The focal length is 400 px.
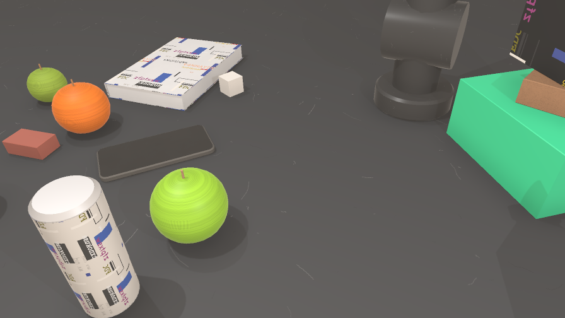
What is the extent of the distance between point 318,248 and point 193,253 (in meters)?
0.135

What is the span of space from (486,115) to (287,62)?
16.78 inches

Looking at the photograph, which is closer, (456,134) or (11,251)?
(11,251)

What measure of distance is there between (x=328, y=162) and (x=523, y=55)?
27.8cm

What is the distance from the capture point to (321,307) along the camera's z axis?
0.375 meters

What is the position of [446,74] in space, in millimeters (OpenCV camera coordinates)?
(309, -159, 757)

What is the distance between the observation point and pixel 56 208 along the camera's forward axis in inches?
11.75

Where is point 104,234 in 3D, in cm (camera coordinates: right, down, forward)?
(-14.4, 6.1, 32.6)

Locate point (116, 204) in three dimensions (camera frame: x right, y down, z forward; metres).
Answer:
(-0.207, 0.056, 0.498)

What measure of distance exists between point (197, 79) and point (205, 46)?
15.5cm

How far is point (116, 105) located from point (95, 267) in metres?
0.437

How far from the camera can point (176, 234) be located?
0.406m

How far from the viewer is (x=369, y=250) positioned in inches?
16.81

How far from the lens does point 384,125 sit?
0.622m

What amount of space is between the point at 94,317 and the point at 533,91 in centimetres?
52.8

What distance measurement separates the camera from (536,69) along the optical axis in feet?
1.592

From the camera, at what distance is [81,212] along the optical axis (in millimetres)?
300

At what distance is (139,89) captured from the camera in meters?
0.690

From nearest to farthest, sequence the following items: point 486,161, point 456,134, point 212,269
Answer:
1. point 212,269
2. point 486,161
3. point 456,134

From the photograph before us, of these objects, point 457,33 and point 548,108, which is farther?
point 457,33

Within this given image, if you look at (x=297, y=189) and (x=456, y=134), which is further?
(x=456, y=134)

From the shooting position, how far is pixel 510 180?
48.5cm

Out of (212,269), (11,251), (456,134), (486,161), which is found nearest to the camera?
(212,269)
